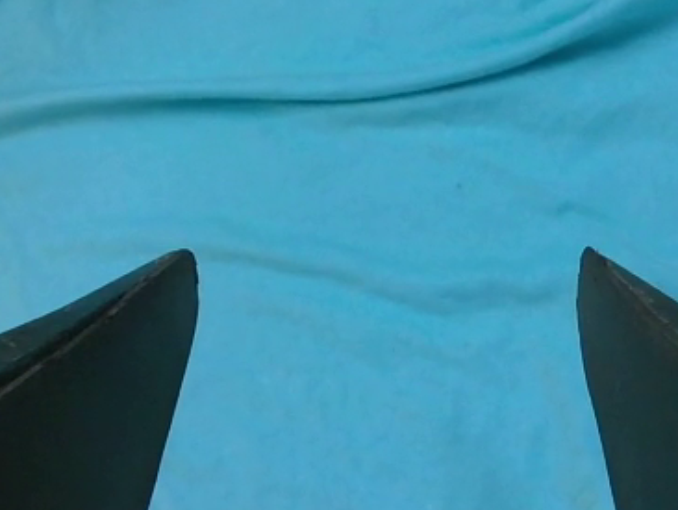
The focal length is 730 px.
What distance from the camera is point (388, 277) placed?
328 millimetres

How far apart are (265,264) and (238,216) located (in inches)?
1.09

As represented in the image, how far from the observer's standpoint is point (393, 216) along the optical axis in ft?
1.074

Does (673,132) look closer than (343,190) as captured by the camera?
Yes

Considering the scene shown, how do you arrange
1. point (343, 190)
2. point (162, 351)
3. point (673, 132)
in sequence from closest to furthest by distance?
point (162, 351) < point (673, 132) < point (343, 190)

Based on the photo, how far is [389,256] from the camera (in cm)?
32.7

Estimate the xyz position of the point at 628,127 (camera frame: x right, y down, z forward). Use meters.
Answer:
(0.121, -0.053, 0.290)

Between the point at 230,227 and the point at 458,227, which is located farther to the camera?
the point at 230,227

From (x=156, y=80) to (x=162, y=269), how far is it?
266mm

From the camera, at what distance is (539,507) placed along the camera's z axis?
0.301 m

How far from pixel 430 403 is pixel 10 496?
246mm

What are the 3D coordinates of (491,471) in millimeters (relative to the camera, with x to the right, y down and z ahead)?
(64, 90, 309)

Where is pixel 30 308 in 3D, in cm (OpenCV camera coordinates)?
(-16.1, 2.7, 40.1)

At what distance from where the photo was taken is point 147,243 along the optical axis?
0.376 metres

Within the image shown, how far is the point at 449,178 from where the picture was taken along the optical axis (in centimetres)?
31.9

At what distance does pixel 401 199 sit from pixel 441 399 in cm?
8.9

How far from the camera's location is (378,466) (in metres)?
0.327

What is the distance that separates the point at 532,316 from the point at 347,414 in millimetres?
94

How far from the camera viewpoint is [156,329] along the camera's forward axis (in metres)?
0.131

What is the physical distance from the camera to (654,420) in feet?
0.327

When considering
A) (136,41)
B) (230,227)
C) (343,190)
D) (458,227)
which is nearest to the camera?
(458,227)

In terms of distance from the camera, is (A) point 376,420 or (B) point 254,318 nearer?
(A) point 376,420

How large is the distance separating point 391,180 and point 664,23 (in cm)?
13.5
